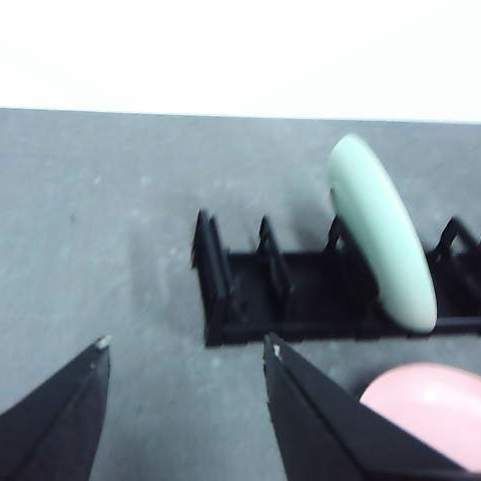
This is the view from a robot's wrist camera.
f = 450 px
Q1. In this wrist-cam shot, is the pink plate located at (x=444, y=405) right of the fingers?
A1. yes

Q2. Per the end effector's camera, does it need to go up or down to point at the pink plate?
A2. down

Q3. Along the approach axis only, how far from the fingertips to the pink plate? [metres] No need to be exact.
A3. 0.23

